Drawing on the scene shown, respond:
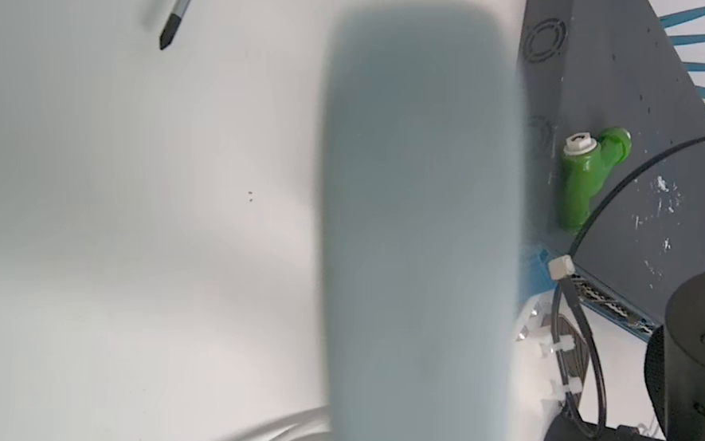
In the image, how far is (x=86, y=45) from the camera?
0.709 ft

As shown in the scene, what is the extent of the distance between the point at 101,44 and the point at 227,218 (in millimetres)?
81

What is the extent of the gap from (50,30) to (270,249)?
0.119 m

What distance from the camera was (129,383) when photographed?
21.7cm

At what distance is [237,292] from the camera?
252 mm

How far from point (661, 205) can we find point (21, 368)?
21.49 inches

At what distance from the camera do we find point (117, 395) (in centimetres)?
21.4

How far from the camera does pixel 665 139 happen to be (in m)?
0.538

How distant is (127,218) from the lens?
221mm

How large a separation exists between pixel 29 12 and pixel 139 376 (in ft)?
0.433

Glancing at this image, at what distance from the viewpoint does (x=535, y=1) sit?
1.426 feet

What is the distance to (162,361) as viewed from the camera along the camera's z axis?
22.6cm

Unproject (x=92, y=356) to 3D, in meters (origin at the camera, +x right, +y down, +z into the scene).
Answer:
(-0.097, 0.049, 0.209)

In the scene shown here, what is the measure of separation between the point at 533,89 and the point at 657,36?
22.6cm

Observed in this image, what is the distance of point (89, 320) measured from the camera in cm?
20.9

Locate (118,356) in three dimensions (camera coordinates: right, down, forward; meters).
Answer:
(-0.090, 0.050, 0.215)

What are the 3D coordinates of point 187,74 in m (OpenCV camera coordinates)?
(-0.070, -0.059, 0.243)
